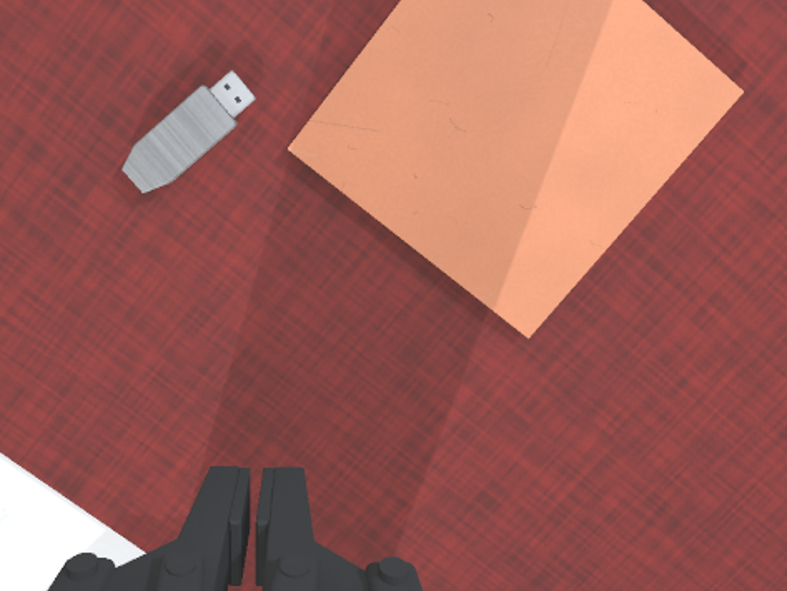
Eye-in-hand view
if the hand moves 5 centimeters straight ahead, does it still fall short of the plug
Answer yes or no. No.
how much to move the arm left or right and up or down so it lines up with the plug 1.7 centimeters left; 7.4 centimeters up.
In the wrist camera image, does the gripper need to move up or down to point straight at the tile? Up.
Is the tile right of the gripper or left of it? Right.
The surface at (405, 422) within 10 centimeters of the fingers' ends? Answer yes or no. Yes.
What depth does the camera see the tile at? About 14.4 centimeters.
